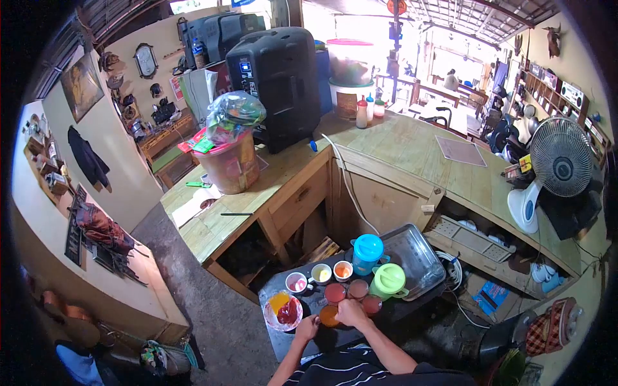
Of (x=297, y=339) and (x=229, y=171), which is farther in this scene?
(x=229, y=171)

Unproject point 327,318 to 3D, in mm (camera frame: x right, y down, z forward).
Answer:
(36, 444, 606)

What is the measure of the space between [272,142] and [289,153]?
94 mm

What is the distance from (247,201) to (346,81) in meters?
0.737

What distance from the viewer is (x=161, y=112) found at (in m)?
2.270

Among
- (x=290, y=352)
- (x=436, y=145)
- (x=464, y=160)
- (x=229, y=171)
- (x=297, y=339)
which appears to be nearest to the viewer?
(x=290, y=352)

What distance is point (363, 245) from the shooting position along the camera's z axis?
0.681 m

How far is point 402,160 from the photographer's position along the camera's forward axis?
2.699 feet

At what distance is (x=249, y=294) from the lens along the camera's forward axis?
0.779 m

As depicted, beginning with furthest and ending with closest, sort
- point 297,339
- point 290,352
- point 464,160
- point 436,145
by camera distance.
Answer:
point 436,145
point 464,160
point 297,339
point 290,352

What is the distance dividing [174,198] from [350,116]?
98.3 centimetres

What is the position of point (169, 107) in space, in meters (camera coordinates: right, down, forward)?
(-2.392, -1.412, 2.318)

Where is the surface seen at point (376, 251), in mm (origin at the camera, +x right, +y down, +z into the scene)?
(211, 204, 665)

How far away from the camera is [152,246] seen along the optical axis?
5.136 feet

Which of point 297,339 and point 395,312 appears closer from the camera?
point 297,339

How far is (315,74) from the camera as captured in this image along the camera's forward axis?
753 mm

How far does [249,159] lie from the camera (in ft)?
2.306

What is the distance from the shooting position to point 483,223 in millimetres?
896

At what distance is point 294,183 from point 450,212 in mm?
849

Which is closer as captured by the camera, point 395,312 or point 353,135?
point 395,312

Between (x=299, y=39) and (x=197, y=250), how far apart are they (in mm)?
870

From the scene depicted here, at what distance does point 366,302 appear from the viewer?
0.599m

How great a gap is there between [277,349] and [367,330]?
1.287ft
